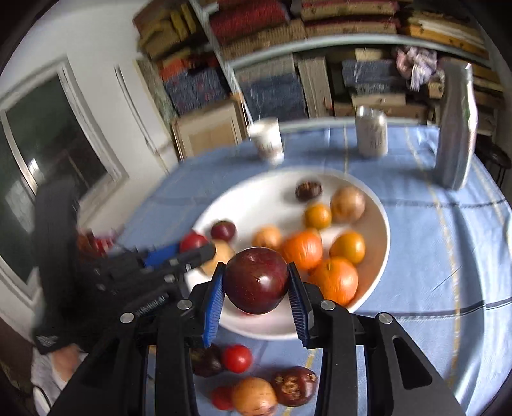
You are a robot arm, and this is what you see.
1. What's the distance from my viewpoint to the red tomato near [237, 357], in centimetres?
That's 14.7 centimetres.
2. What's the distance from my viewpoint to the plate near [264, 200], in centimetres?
That's 32.1 centimetres.
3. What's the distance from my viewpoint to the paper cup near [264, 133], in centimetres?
That's 38.4 centimetres.
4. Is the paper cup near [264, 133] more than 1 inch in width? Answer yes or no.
yes
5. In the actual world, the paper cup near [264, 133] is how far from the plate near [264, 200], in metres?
Around 0.159 metres, point to point.
